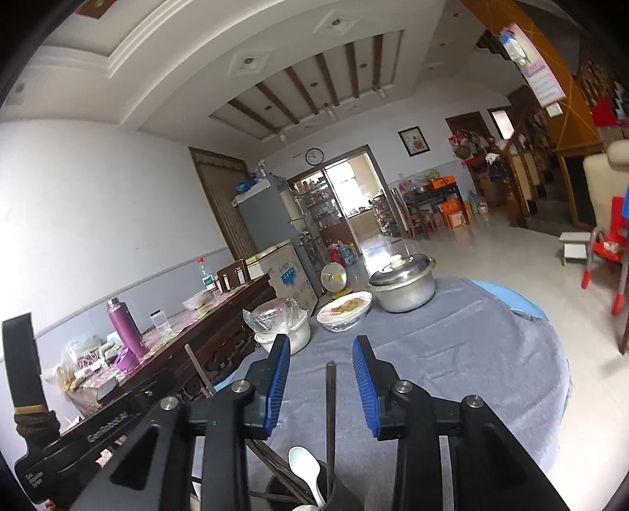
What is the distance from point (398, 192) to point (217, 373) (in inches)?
179.88

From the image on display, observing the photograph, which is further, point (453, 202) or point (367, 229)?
point (367, 229)

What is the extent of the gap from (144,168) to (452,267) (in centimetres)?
329.0

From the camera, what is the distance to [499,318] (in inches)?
15.91

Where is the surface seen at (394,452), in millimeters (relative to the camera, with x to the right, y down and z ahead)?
(106, 247, 264)

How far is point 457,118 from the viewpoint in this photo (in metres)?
3.64

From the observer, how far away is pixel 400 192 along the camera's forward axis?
4335 millimetres

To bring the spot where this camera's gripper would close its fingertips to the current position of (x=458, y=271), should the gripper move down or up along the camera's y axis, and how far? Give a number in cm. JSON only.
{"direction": "up", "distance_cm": 9.7}

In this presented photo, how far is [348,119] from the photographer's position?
4.17 m

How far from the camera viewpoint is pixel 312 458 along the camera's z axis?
0.653 feet

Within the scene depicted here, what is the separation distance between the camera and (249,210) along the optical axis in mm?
3224

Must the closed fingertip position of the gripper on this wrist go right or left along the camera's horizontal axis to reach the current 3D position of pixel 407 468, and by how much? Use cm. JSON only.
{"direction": "right", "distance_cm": 2.4}

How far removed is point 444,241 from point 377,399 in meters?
3.69

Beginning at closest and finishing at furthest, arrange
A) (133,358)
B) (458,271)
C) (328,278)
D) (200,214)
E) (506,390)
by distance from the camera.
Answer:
(506,390), (133,358), (458,271), (200,214), (328,278)

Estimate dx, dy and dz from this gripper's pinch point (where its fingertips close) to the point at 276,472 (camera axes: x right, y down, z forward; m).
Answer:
(-0.047, 0.174, 0.066)

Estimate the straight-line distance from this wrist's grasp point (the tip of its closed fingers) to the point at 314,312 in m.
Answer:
2.74

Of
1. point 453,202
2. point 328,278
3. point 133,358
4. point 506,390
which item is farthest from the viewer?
point 453,202

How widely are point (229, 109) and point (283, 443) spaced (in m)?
3.40

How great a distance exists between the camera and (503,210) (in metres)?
3.25

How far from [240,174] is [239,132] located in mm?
833

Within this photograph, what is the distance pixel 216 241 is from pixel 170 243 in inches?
28.03

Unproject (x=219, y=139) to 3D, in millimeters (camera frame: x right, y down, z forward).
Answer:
(-1469, -2032, 2924)

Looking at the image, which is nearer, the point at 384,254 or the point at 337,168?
the point at 384,254

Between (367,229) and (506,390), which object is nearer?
(506,390)

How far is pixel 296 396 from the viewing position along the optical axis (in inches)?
19.36

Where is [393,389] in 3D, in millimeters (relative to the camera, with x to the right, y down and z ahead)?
(28, 42, 80)

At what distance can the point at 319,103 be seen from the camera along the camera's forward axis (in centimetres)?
325.8
